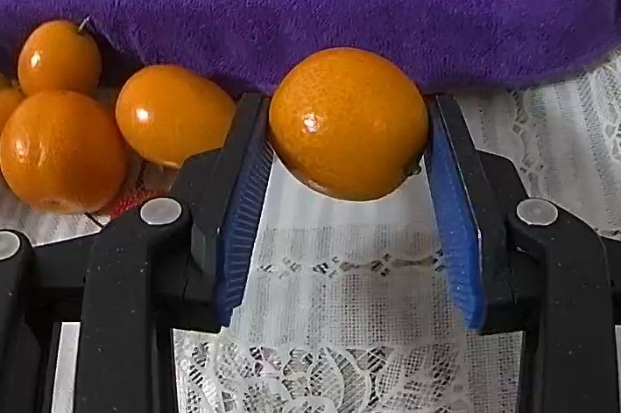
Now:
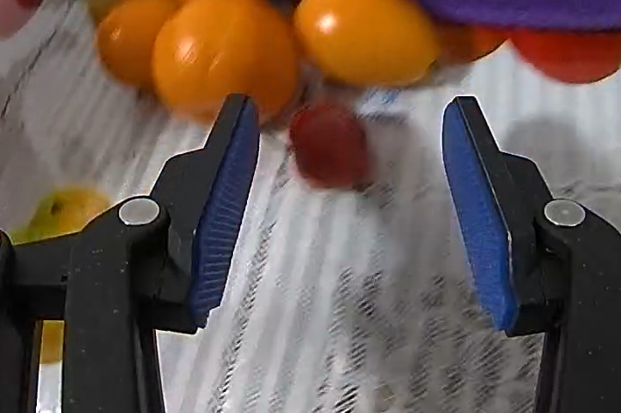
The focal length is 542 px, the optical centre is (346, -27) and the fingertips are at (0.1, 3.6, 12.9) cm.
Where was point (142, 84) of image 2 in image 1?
[3, 175]
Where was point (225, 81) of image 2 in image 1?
[52, 176]
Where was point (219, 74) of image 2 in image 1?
[46, 170]
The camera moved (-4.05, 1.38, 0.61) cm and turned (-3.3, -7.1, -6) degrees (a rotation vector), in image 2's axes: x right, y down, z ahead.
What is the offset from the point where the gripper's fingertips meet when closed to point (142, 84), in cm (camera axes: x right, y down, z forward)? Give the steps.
Match in image 1: (3, 175)
Lens distortion: too large to triangulate
Depth ~ 16.7 cm
Right of the camera ~ -6.7 cm
Down from the camera ~ 3.7 cm
From the fingertips = (right, down, depth) - fingertips = (-6.7, 3.7, 16.7) - (0.1, 3.6, 12.9) = (-6.8, 0.1, 3.8) cm
Is that point where the fingertips would close? no
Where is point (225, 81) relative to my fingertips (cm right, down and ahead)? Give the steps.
Match in image 1: (52, 176)
Lens distortion: too large to triangulate
Depth ~ 13.9 cm
Right of the camera ~ -3.2 cm
Down from the camera ~ 2.9 cm
From the fingertips = (right, down, depth) - fingertips = (-3.2, 2.9, 13.9) - (0.1, 3.6, 12.9) = (-3.3, -0.7, 1.0) cm
Is that point where the fingertips would close? maybe
